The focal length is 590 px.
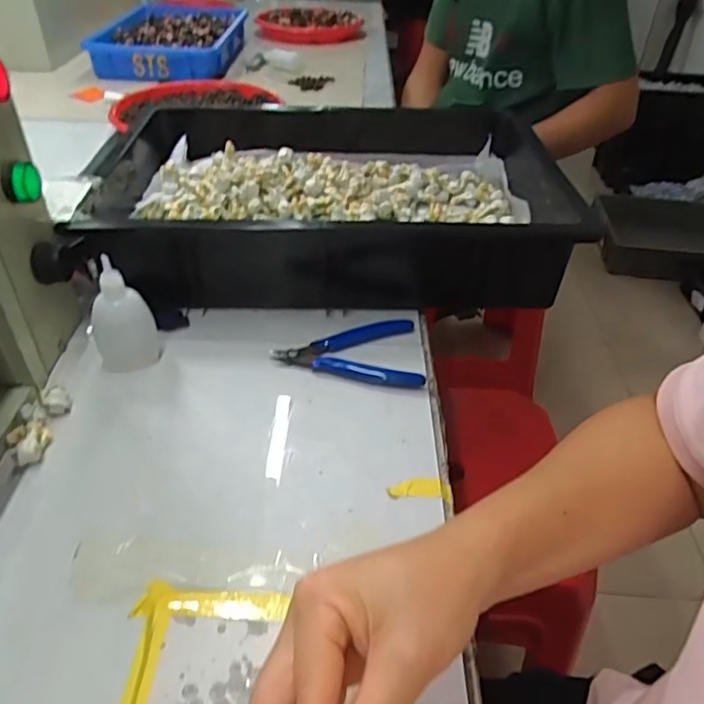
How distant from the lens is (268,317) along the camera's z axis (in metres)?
0.530

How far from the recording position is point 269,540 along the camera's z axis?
355mm

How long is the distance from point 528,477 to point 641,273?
1859mm

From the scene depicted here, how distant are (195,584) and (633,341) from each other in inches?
66.49

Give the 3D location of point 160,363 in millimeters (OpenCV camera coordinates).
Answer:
(-157, 10, 483)

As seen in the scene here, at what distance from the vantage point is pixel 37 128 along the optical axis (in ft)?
3.048

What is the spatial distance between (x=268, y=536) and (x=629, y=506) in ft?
0.679

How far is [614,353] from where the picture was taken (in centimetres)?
171.0

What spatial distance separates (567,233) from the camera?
0.481 metres

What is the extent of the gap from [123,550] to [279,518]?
0.093 metres

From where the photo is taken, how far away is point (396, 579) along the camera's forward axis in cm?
23.8

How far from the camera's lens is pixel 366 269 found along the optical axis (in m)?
0.570

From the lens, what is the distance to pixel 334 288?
58.5cm

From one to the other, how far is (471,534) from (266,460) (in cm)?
17.7

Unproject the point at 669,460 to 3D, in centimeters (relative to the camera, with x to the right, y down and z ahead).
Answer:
(18.1, 6.2, 33.5)

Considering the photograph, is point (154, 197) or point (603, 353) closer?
point (154, 197)

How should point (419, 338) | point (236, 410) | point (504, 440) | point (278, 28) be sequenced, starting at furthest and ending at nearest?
point (278, 28), point (504, 440), point (419, 338), point (236, 410)

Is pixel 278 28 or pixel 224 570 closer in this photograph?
pixel 224 570

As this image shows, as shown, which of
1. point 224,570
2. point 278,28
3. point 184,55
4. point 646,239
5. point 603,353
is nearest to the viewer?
point 224,570

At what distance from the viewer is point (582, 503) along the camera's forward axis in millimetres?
302

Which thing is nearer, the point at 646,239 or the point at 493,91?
the point at 493,91

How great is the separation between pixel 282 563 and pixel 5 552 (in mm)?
162

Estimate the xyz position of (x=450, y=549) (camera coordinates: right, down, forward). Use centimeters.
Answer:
(4.3, 8.6, 25.4)
